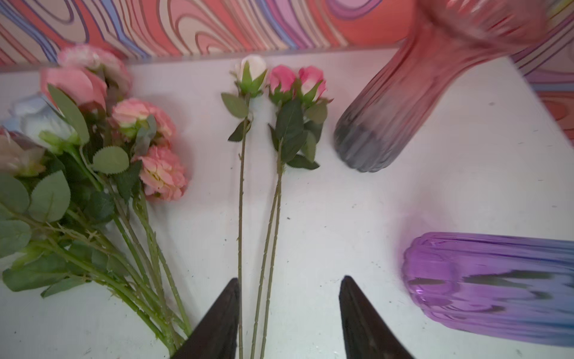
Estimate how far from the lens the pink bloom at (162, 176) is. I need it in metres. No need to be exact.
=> 0.25
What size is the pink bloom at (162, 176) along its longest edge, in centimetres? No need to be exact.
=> 7
